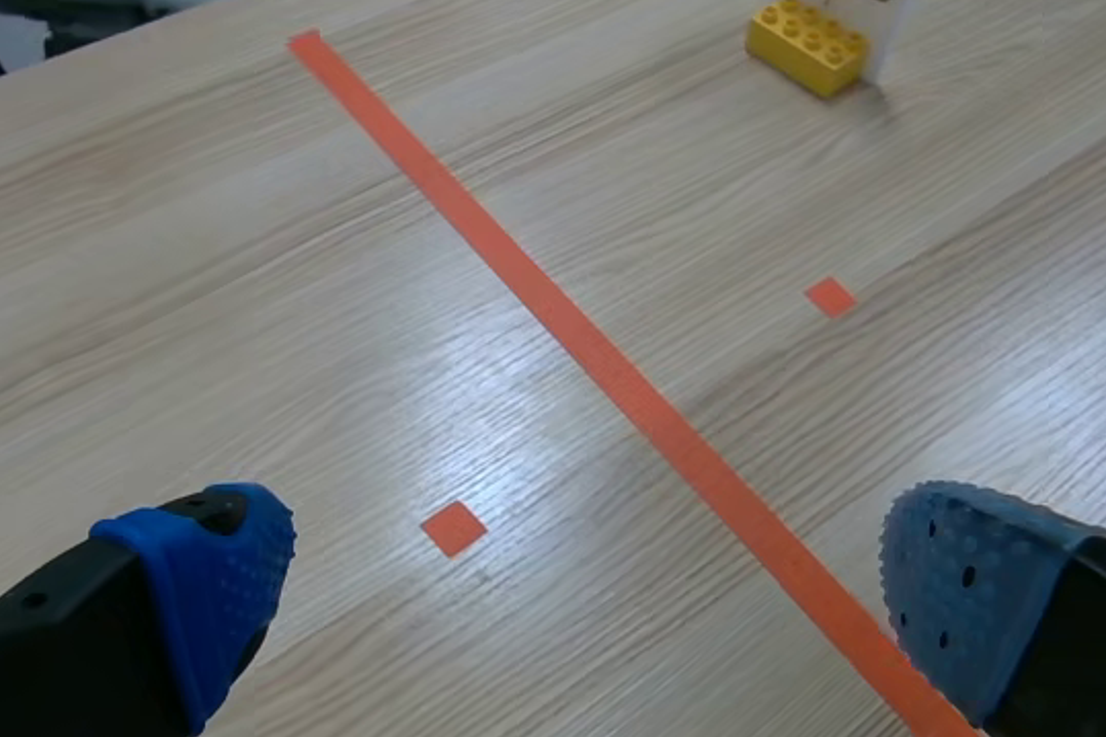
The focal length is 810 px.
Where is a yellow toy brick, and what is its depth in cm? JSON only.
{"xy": [793, 33], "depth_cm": 45.9}
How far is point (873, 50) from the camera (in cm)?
45.7
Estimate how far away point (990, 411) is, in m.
0.36
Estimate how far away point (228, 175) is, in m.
0.43
